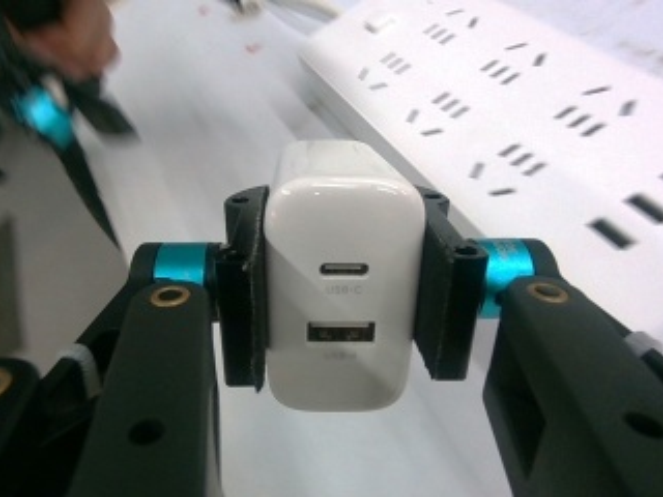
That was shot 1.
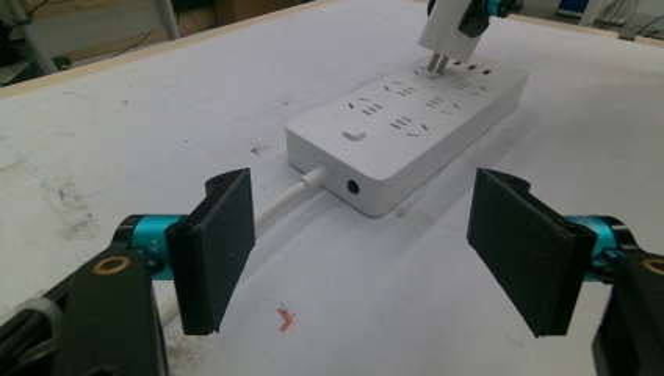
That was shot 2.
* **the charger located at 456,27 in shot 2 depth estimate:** 25.5 centimetres
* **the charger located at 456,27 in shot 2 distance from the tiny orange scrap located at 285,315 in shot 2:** 23.5 centimetres
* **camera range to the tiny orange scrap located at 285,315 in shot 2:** 15.8 centimetres
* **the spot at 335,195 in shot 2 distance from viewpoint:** 21.6 centimetres
